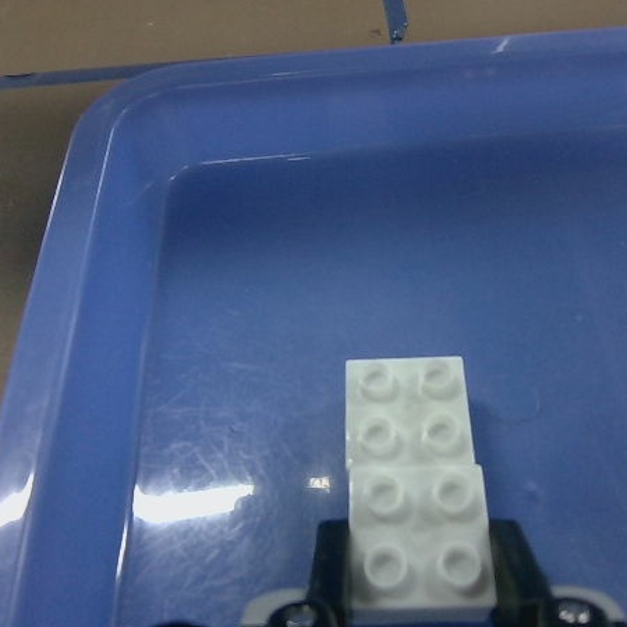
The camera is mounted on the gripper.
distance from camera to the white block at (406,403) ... 170 mm
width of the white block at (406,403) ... 32 mm
